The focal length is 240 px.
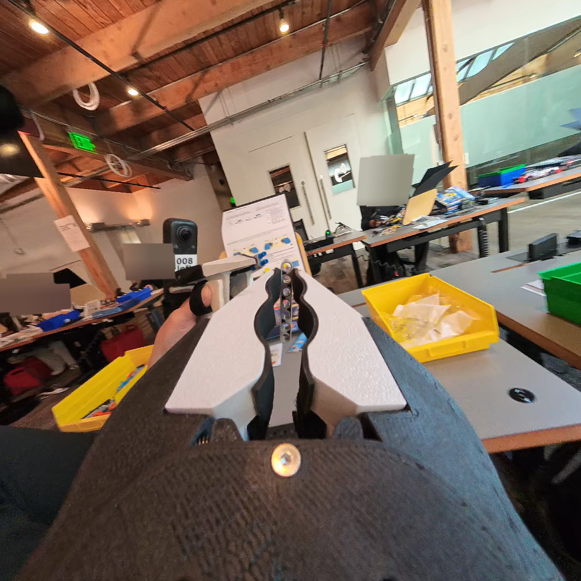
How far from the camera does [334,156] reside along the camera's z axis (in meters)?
4.560

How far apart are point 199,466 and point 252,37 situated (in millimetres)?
4821

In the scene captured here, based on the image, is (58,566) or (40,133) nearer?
(58,566)

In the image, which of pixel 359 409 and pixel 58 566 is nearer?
pixel 58 566

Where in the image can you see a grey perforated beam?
(285, 303)

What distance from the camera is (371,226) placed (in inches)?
103.51

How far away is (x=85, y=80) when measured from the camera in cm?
278.0

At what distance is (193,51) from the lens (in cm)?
325.4

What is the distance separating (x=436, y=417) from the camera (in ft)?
0.202

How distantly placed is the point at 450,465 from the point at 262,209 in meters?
1.031

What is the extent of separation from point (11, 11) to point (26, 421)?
3.780 meters

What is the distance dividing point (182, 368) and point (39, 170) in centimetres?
443.9

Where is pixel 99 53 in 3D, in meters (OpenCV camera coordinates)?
(-2.077, -2.581, 2.653)

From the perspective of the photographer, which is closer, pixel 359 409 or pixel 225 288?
pixel 359 409

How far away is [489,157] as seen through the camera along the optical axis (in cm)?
399.0

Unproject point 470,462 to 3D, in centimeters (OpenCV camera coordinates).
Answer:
(3.9, 3.7, 5.3)

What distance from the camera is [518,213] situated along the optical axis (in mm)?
3940

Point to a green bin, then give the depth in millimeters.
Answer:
[562, 295], 541 millimeters

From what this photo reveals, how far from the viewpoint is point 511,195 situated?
2031mm
